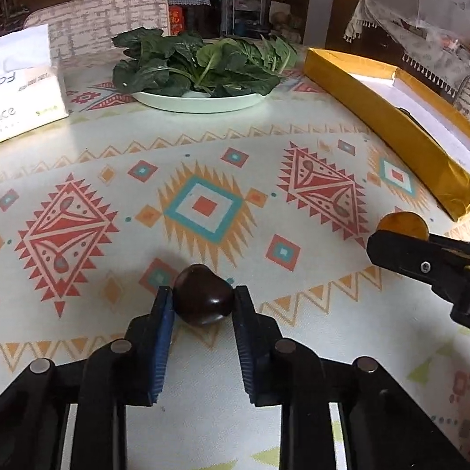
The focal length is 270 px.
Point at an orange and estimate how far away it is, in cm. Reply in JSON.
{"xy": [404, 220], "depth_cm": 11.8}
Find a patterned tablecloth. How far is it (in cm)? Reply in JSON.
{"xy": [71, 190], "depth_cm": 18.1}
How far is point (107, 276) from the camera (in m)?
0.140
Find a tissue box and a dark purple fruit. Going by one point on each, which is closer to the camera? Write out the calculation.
Tissue box: at (5, 97), depth ≈ 19.5 cm
Dark purple fruit: at (203, 294), depth ≈ 11.2 cm
Comparison: 11.2 < 19.5
Closer: dark purple fruit
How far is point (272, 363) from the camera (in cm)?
7.4
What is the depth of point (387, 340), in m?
0.115
